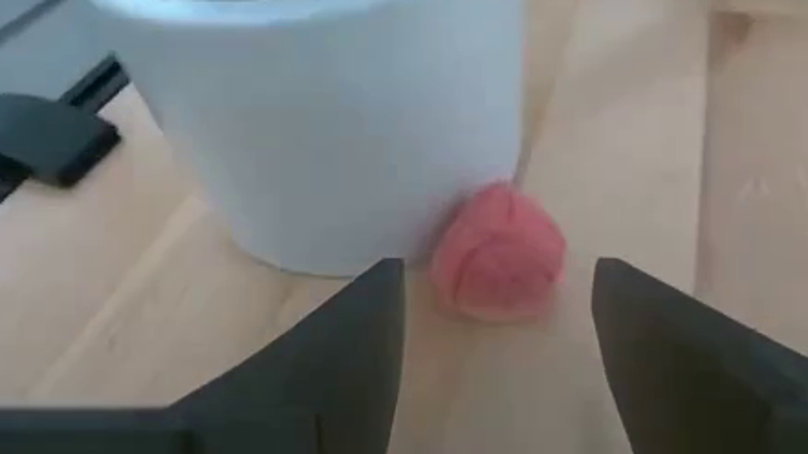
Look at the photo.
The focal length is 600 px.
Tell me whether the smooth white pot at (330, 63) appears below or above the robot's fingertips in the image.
In the image, the smooth white pot at (330, 63) is above the robot's fingertips.
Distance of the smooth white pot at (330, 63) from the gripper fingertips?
I'd put it at 49 mm.
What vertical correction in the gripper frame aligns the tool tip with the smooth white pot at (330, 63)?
Shift 38 mm up.
